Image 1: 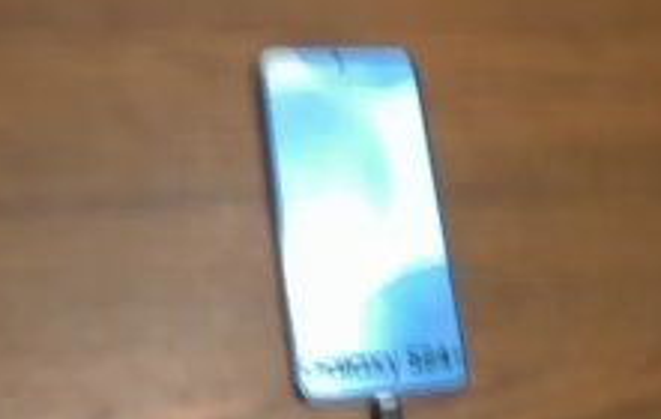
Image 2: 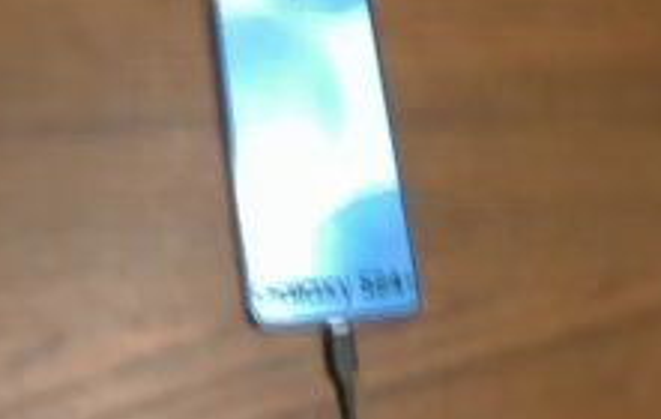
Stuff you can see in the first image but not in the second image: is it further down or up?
up

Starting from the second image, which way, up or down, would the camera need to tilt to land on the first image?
up

